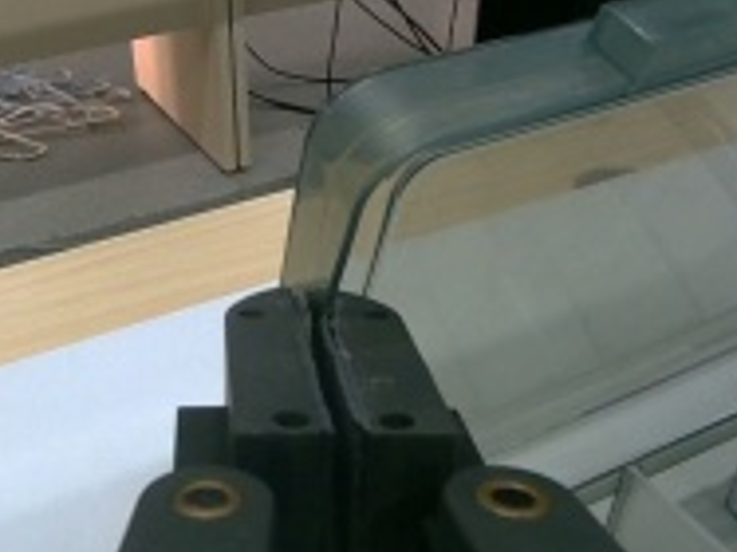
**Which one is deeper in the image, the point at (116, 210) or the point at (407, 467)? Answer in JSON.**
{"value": "point at (116, 210)"}

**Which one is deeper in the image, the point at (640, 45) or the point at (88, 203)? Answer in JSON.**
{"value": "point at (88, 203)"}

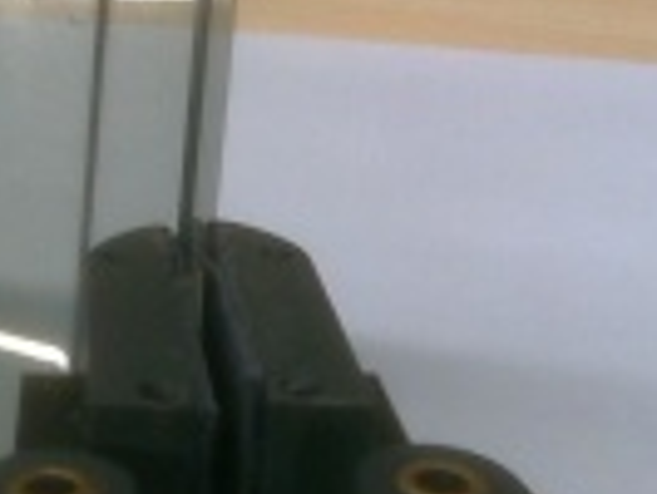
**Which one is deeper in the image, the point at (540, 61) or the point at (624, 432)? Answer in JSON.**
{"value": "point at (540, 61)"}

